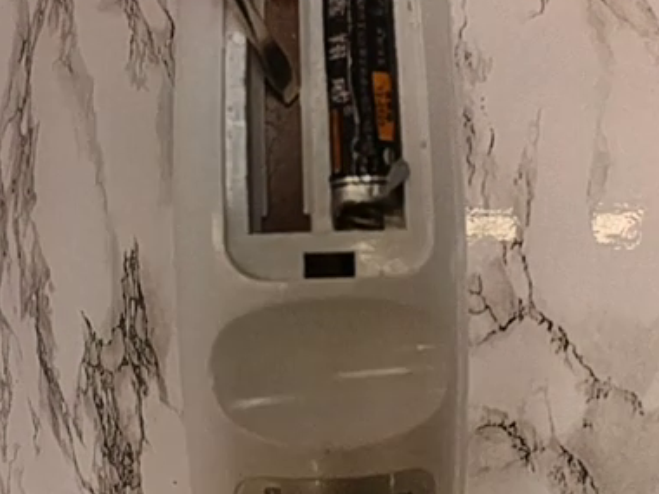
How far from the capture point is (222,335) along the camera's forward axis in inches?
3.01

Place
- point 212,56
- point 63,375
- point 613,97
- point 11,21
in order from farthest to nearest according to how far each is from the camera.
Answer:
point 11,21 > point 63,375 > point 613,97 > point 212,56

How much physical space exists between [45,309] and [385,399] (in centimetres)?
28.3

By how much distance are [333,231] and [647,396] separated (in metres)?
0.119

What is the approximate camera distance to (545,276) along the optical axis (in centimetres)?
16.1

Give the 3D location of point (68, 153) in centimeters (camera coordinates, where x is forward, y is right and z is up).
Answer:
(29.0, -13.9, 5.1)

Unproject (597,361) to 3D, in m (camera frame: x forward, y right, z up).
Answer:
(0.153, 0.076, -0.032)

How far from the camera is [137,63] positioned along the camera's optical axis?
259 millimetres

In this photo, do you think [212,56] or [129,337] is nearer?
[212,56]

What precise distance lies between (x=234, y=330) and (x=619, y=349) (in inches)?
4.74

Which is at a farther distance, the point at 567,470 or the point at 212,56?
the point at 567,470

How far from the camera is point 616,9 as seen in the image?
14.8 cm

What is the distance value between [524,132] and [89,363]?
234mm

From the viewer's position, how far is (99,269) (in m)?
0.273

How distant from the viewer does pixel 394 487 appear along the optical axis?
0.076 m

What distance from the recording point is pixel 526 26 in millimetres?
163

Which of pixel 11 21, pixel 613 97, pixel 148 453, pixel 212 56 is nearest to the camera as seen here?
pixel 212 56

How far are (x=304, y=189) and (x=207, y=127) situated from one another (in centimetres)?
1.6

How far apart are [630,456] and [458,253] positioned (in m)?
0.110

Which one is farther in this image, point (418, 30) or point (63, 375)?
point (63, 375)

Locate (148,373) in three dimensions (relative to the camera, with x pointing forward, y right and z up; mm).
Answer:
(254, -83, -57)

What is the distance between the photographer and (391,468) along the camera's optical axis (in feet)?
0.250

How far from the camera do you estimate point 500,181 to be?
0.554 ft
